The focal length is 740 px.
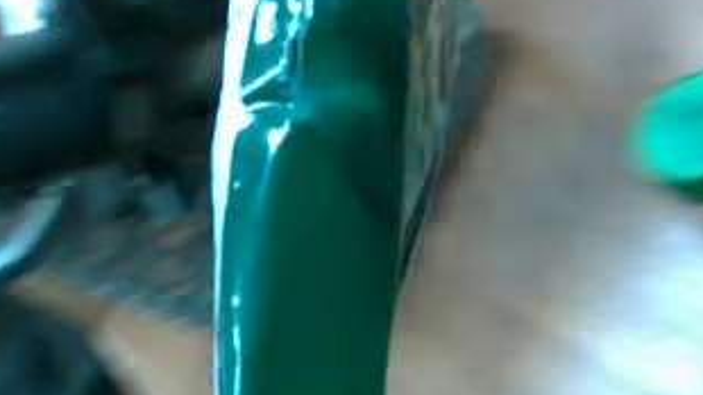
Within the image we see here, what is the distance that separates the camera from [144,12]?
0.23m

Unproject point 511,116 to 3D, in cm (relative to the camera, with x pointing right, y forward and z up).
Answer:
(12.4, 59.4, 6.3)

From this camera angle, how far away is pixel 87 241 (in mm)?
432

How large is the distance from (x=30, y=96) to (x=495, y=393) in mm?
349

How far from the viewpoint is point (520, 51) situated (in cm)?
62.9

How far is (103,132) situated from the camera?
9.74 inches

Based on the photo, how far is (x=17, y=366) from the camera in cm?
173.7

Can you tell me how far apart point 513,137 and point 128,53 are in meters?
0.40

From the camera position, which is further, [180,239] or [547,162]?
[547,162]

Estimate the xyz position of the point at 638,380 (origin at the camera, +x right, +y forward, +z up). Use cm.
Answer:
(15.6, 42.1, -10.0)

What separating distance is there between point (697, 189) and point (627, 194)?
119 millimetres

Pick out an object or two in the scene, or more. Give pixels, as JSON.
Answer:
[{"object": "packet", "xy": [314, 175]}]

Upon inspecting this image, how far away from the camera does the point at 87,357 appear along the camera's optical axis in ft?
6.00

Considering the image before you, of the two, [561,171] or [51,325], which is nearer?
[561,171]

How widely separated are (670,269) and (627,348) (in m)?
0.05

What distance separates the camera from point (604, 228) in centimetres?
48.6

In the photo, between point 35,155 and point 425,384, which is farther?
point 425,384

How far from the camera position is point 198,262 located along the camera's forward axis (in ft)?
1.57
